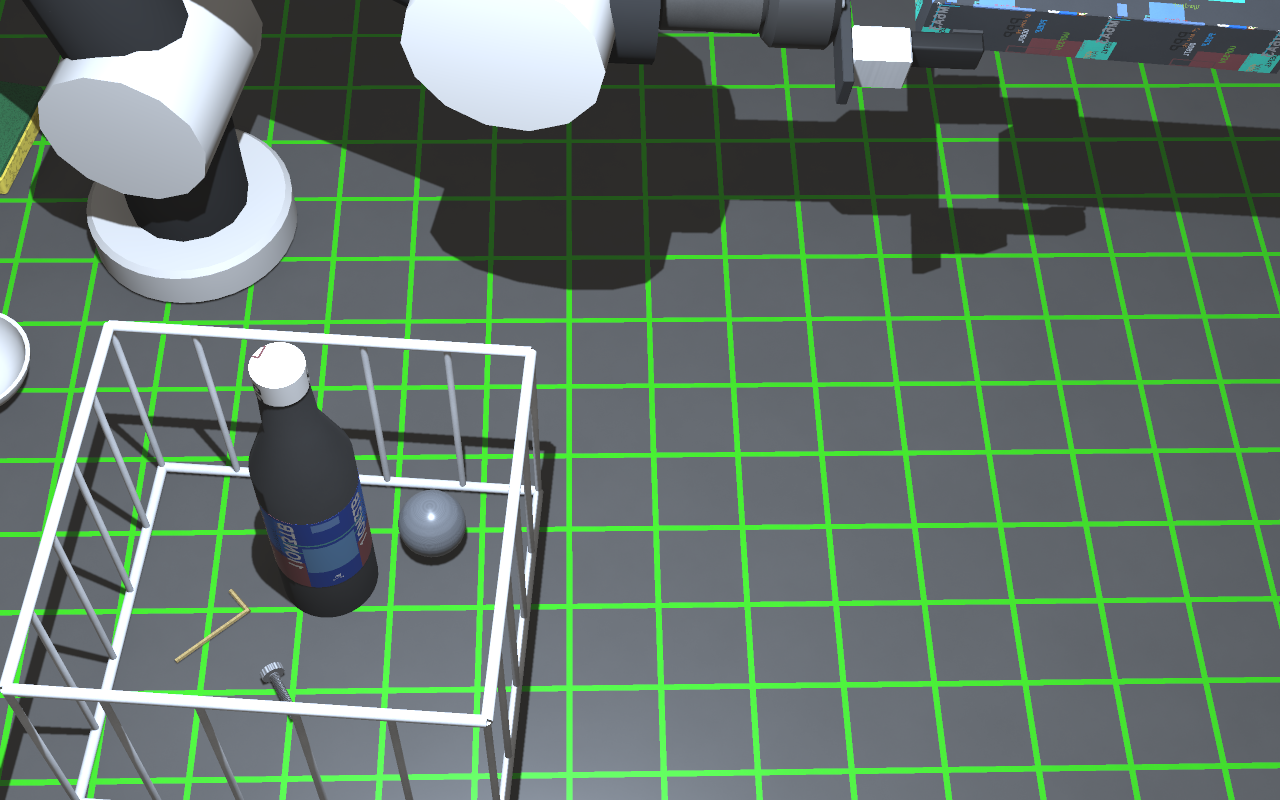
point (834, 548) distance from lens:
115.1 centimetres
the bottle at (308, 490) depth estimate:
99.7 centimetres
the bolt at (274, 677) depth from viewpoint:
108.2 centimetres
